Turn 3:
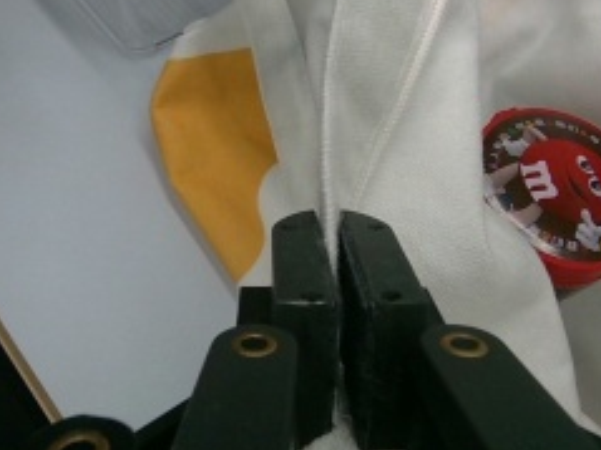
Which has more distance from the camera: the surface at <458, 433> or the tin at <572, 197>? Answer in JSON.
{"answer": "tin at <572, 197>"}
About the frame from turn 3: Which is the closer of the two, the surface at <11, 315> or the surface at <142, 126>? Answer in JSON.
{"answer": "surface at <11, 315>"}
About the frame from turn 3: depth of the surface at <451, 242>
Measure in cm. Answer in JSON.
{"answer_cm": 11.8}
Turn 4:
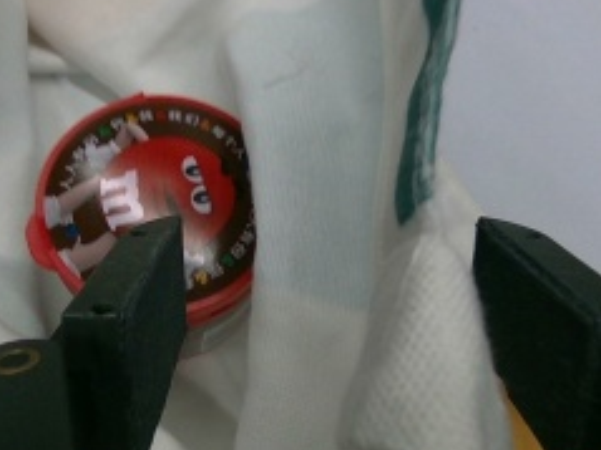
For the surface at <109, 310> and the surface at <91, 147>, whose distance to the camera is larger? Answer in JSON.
{"answer": "surface at <91, 147>"}
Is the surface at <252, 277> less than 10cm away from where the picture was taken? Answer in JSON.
{"answer": false}
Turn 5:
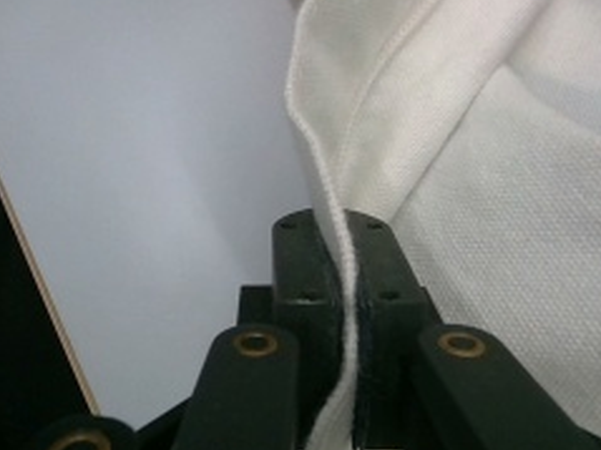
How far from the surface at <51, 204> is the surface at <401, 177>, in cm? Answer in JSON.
{"answer_cm": 8.4}
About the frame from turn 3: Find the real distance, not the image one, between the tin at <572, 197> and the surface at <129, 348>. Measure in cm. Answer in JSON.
{"answer_cm": 17.0}
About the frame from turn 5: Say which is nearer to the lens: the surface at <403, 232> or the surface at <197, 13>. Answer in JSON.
{"answer": "surface at <403, 232>"}
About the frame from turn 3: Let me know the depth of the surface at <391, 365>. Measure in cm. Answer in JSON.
{"answer_cm": 7.7}
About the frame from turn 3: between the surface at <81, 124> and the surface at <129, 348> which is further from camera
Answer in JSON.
{"answer": "surface at <81, 124>"}
